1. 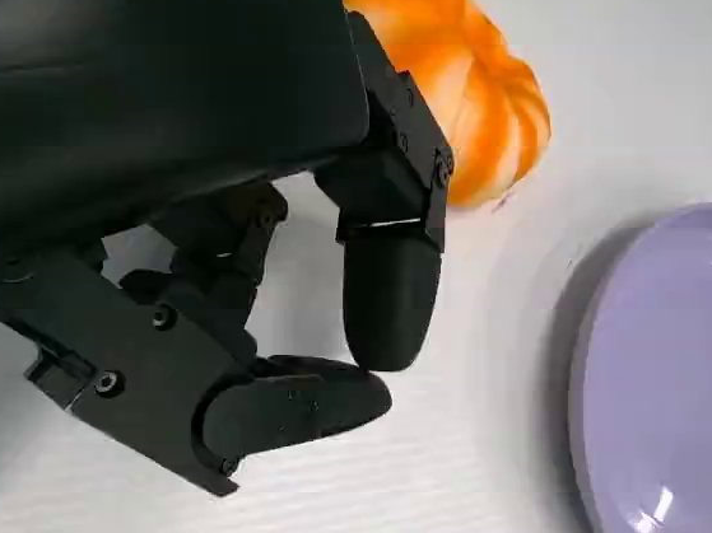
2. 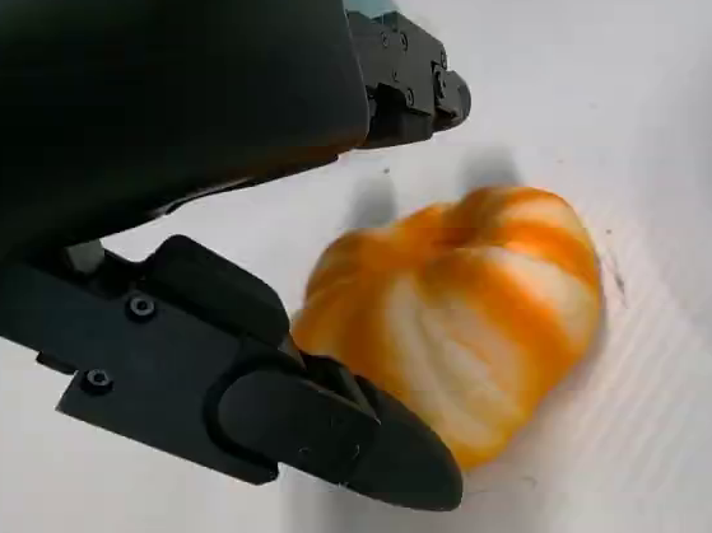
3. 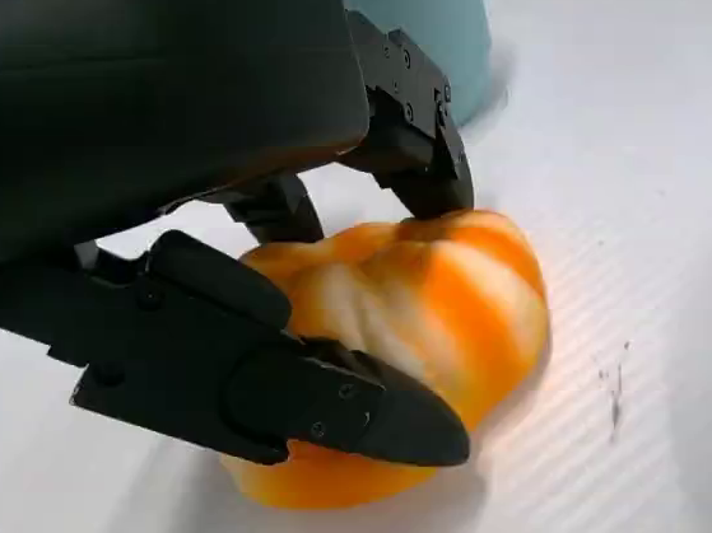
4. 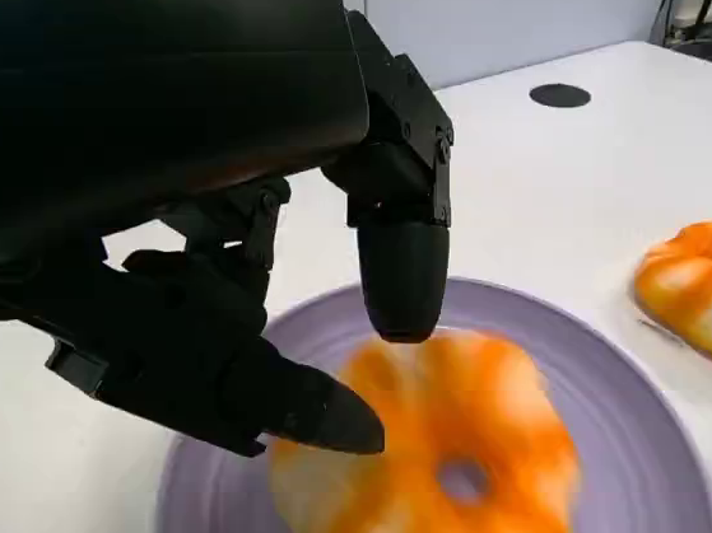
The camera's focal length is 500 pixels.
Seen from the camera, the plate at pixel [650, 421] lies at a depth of 19.1 cm.
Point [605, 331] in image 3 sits 13.9 cm from the camera.
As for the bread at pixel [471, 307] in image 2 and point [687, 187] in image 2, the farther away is point [687, 187] in image 2.
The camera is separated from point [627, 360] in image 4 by 20.7 cm.
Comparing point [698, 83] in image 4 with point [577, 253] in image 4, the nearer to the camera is point [577, 253] in image 4.
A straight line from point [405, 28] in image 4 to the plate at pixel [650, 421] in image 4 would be 36.6 cm long.
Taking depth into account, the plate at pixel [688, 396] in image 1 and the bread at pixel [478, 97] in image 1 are 18.1 cm apart.
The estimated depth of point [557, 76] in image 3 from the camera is 23.0 cm.
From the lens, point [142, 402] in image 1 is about 7.8 cm away.
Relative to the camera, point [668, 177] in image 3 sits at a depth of 16.7 cm.
